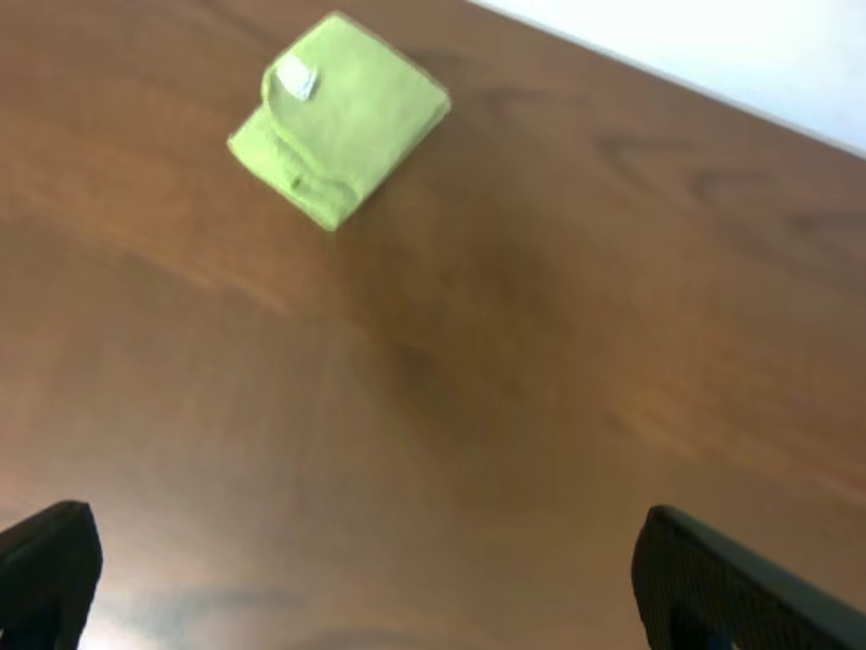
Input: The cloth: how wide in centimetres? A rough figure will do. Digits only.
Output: 12
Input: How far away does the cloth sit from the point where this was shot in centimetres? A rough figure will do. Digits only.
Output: 45
